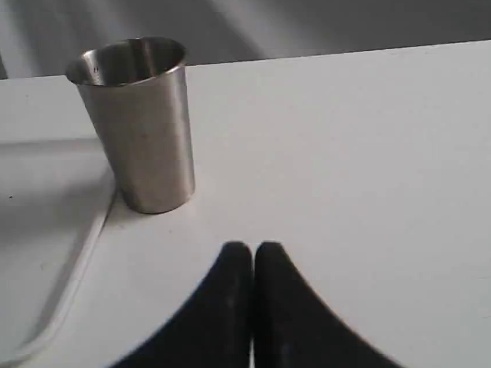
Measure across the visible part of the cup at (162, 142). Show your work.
Actual size ≈ 13.9 cm
Opposite edges: (116, 43), (188, 198)
Size in the image = √((188 − 116)² + (198 − 43)²) = 171 px
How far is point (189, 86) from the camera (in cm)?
61.8
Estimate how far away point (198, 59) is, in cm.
109.5
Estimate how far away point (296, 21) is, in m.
1.08
